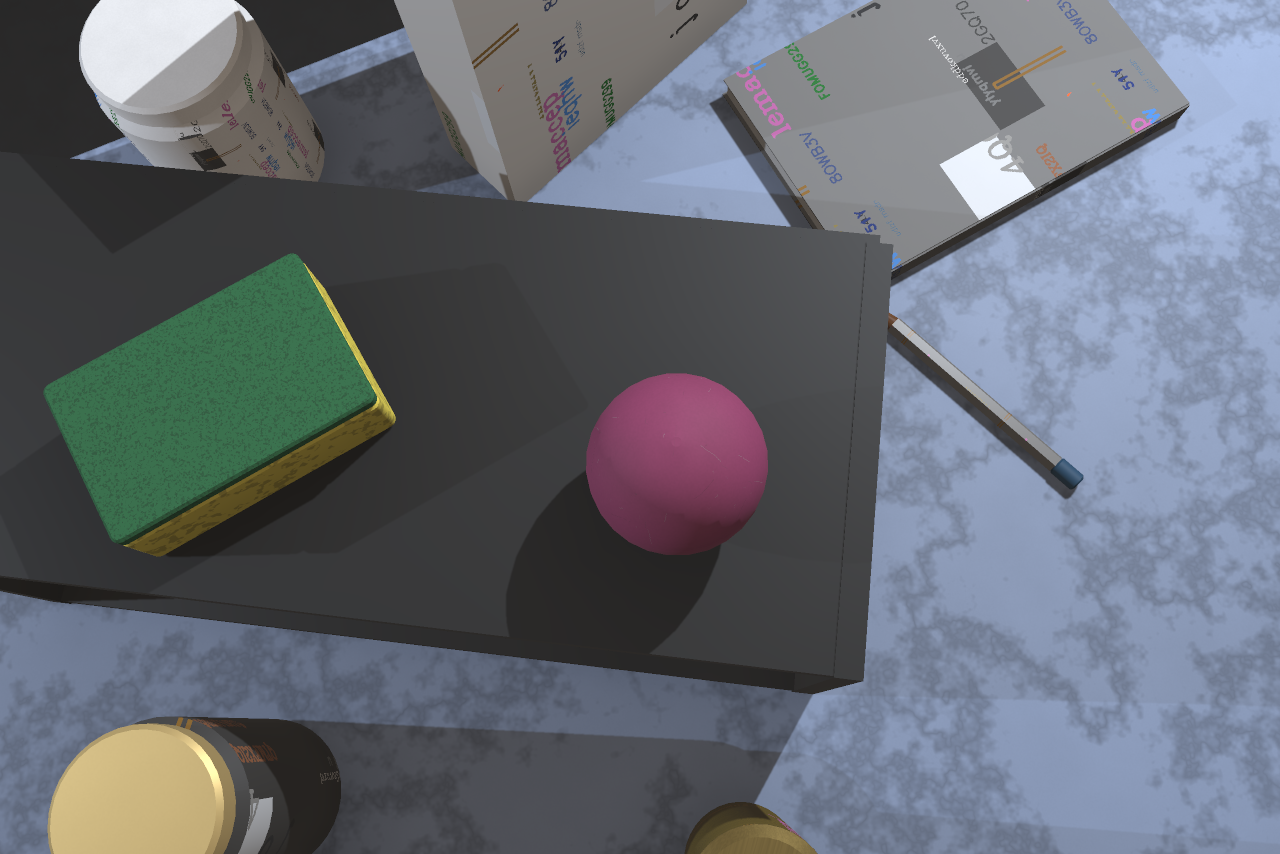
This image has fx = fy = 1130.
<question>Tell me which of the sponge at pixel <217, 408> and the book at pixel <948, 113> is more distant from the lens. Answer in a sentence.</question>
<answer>The book, it's more distant.</answer>
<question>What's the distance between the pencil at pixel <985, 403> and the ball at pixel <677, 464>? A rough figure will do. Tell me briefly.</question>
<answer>approx 268 millimetres</answer>
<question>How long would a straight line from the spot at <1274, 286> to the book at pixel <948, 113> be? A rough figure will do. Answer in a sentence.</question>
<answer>The distance is about 190 millimetres.</answer>
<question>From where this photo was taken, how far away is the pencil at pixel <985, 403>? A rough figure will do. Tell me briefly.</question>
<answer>Depth: 562 millimetres.</answer>
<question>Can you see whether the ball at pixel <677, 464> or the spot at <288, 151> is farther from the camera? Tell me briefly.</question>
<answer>The spot at <288, 151>, by depth.</answer>
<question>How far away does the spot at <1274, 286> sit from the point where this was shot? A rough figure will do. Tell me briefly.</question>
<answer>Close to 582 millimetres.</answer>
